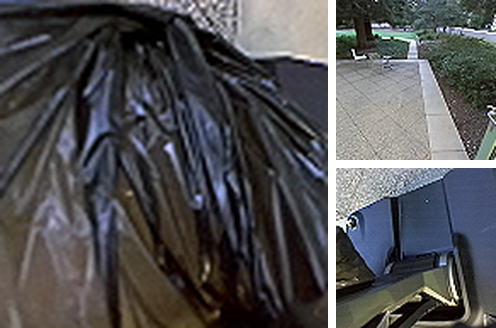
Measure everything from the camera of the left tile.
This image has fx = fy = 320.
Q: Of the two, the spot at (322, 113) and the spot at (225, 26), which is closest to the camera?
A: the spot at (322, 113)
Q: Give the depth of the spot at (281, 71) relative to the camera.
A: 51.1 cm
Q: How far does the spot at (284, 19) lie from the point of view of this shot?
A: 81.9 cm
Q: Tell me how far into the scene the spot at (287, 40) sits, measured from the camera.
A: 82.3 cm
